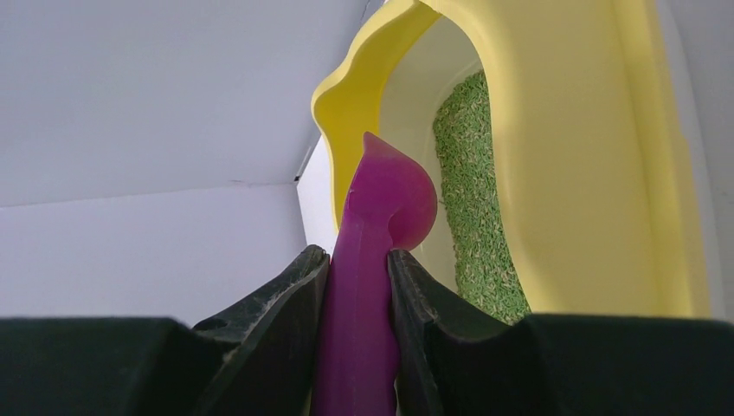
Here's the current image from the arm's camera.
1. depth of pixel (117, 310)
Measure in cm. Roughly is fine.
It's about 87 cm away.
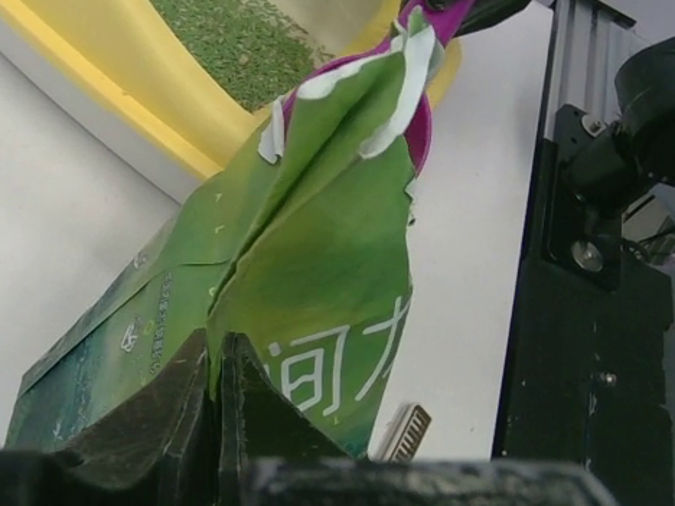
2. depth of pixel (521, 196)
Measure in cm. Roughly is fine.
It's about 57 cm away.
